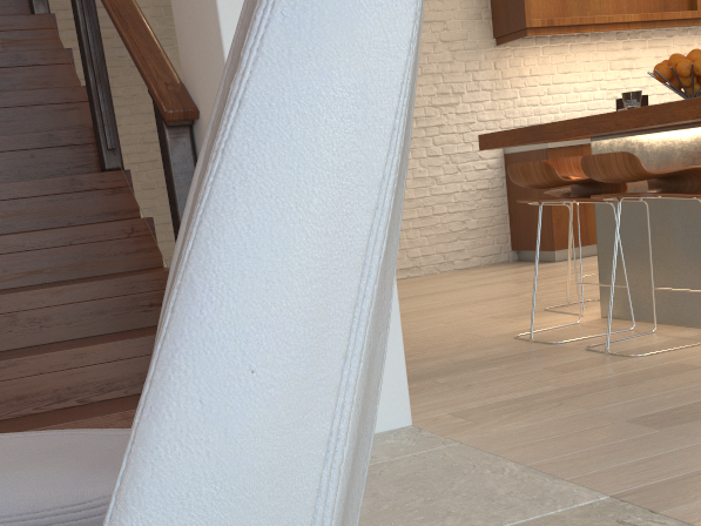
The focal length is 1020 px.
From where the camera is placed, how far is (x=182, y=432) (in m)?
0.64

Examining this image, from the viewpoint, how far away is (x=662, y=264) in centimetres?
452

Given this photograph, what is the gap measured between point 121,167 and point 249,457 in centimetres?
361

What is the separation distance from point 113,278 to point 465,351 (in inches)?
62.3

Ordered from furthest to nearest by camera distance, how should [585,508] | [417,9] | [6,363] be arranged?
1. [6,363]
2. [585,508]
3. [417,9]

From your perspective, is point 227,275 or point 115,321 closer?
point 227,275

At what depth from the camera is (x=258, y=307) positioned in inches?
26.2

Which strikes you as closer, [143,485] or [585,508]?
[143,485]

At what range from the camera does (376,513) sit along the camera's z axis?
2387 millimetres

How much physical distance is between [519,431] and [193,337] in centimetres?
246

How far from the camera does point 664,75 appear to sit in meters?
4.45

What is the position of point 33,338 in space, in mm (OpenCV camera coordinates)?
(-1096, 266, 3589)

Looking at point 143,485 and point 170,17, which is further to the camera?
point 170,17

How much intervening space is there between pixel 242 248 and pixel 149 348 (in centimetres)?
291

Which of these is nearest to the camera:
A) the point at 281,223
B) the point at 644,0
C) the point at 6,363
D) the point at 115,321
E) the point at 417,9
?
the point at 281,223

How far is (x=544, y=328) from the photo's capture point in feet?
15.9

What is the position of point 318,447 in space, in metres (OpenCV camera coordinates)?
(-0.02, 0.12, 0.68)

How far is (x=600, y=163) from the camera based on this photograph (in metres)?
3.99

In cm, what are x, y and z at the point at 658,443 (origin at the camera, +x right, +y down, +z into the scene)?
(83, 48, 269)

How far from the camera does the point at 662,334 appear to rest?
4.32 m

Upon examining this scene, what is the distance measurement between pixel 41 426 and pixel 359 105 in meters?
2.67

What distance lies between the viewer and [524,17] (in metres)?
7.88

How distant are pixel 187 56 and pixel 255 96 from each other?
270cm
